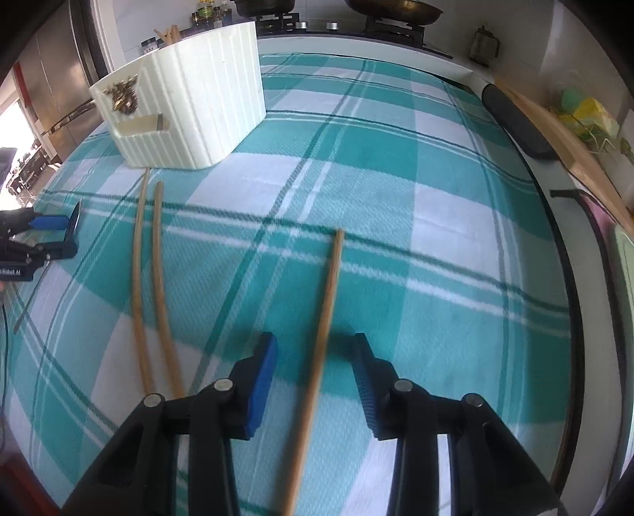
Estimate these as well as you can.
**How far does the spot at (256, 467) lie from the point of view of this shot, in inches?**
3.7 inches from the camera.

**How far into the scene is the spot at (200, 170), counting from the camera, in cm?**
Roughly 19.6 centimetres from the viewpoint.

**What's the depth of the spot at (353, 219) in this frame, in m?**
I'd say 0.163 metres.

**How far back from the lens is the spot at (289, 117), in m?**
Looks like 0.237 metres.

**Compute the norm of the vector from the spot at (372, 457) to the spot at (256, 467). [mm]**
Somewhere around 59 millimetres.

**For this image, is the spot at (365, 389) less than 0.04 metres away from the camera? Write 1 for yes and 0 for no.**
0

